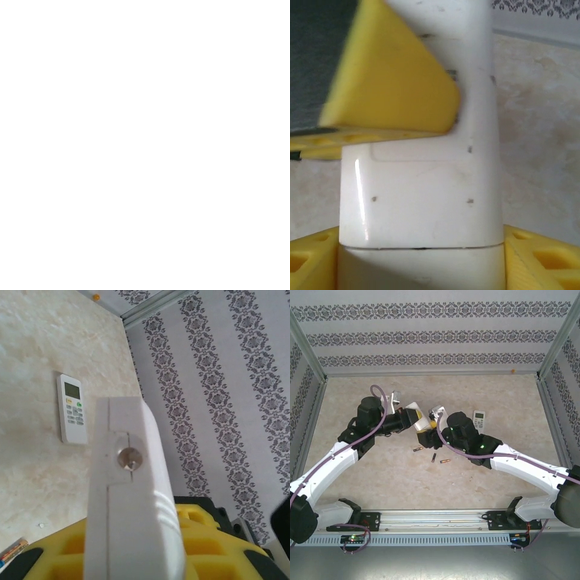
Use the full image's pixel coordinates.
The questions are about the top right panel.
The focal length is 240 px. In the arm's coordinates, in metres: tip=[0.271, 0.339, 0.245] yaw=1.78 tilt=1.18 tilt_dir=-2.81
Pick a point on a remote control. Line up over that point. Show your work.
Remote control: at (418, 199)
Spot straight below the gripper: (420, 237)
Gap right in the picture: about 0.007 m
Gap up in the picture: about 0.001 m
Picture right, in the arm's axes = (cos(yaw), sin(yaw)) = (cos(1.78), sin(1.78)) = (-0.208, 0.978)
Picture up, in the arm's axes = (-sin(yaw), cos(yaw)) = (-0.978, -0.208)
Move = gap right * picture right + gap up * picture up = 0.007 * (-0.208, 0.978) + 0.001 * (-0.978, -0.208) = (-0.002, 0.007) m
Goal = tip + move = (0.271, 0.339) + (-0.002, 0.007) = (0.269, 0.346) m
Distance to move = sqrt((-0.002)^2 + 0.007^2) = 0.007 m
Lined up before moving (within 0.02 m)? 0.007 < 0.02, so yes
